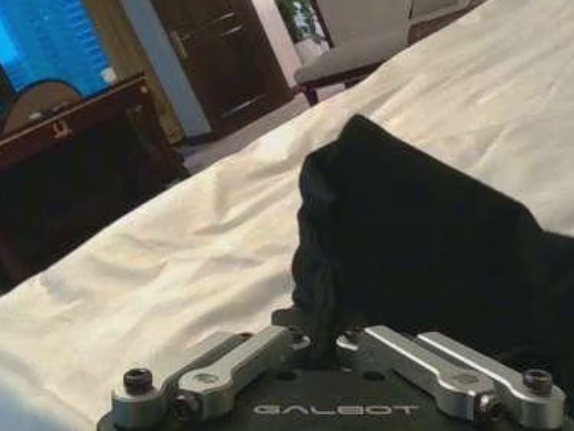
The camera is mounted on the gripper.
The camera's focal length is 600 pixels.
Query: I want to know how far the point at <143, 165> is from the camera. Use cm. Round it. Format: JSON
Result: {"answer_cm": 366}
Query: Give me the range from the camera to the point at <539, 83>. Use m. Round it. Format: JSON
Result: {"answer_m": 0.63}
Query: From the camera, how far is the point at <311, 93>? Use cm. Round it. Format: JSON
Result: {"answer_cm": 410}
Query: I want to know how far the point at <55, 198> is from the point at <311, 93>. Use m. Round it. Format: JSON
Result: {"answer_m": 1.82}
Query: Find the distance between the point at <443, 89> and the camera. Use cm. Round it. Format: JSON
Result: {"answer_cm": 79}
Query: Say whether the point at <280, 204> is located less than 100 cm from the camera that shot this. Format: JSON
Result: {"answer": true}
